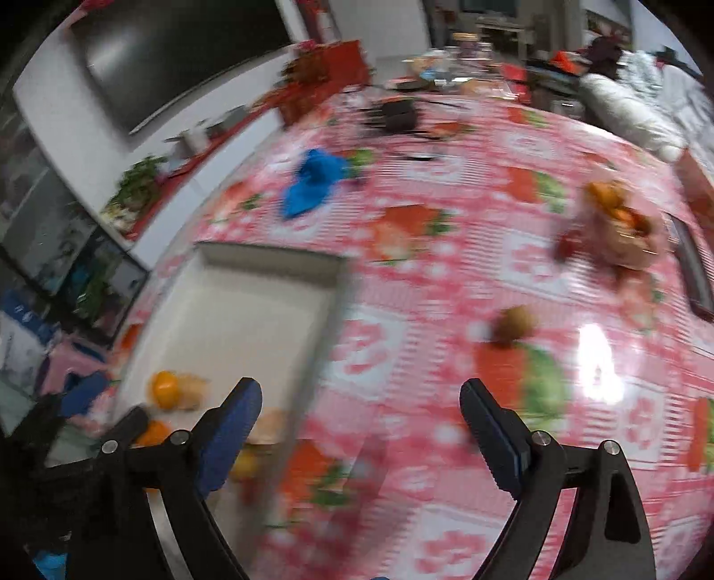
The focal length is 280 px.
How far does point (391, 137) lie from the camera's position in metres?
0.371

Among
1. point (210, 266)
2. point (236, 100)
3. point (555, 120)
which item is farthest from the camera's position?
point (236, 100)

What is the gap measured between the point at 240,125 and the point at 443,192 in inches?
73.92

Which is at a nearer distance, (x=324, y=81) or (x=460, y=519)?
(x=460, y=519)

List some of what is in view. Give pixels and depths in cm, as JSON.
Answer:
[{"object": "tablecloth", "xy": [445, 277], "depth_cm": 22.2}]

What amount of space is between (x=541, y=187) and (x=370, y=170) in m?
0.218

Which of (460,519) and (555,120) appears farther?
(555,120)

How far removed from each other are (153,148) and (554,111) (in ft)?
6.508

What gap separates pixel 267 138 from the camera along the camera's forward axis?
1.708 m

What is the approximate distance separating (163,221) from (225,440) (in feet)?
5.287

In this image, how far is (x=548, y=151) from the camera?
28.9 cm

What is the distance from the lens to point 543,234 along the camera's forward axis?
22.2 centimetres

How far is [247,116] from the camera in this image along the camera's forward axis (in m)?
1.537

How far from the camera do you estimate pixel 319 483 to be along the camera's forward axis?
0.526 feet

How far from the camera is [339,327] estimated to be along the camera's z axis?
21.0cm

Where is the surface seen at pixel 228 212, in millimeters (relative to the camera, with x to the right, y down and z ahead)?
(-180, -127, 330)

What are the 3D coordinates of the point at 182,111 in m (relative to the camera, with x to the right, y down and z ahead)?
(-1.184, -1.293, 1.203)

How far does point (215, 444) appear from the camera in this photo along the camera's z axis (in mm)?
70
